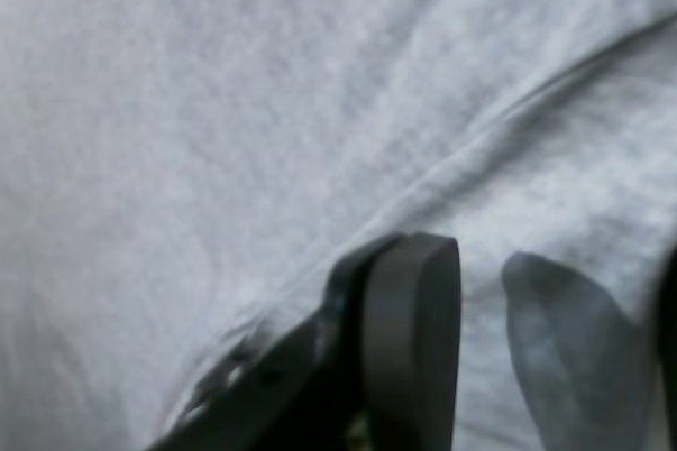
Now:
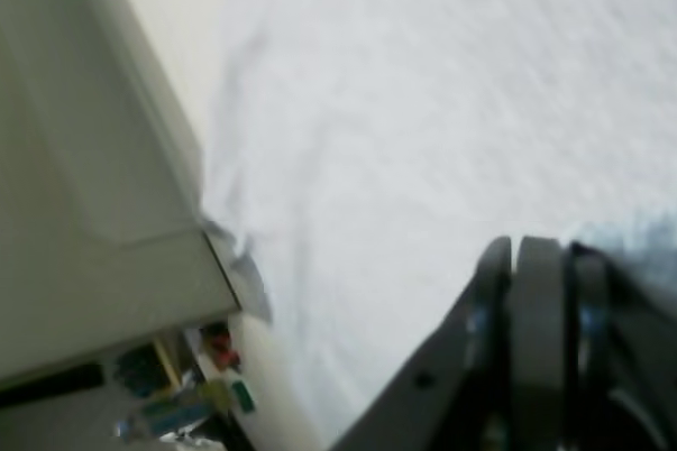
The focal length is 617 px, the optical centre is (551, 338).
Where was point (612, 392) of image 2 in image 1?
on the gripper
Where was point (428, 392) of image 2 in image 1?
on the gripper
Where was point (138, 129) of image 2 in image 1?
out of view
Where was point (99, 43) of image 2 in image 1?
out of view
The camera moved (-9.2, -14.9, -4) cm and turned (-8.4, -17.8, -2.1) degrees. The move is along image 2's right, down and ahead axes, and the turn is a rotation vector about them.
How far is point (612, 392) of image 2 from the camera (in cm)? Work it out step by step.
In image 1: it moves with the camera, so can't triangulate
Estimated depth ≈ 9.2 cm
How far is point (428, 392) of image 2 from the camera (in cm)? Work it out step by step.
In image 1: it moves with the camera, so can't triangulate
Estimated depth ≈ 8.2 cm
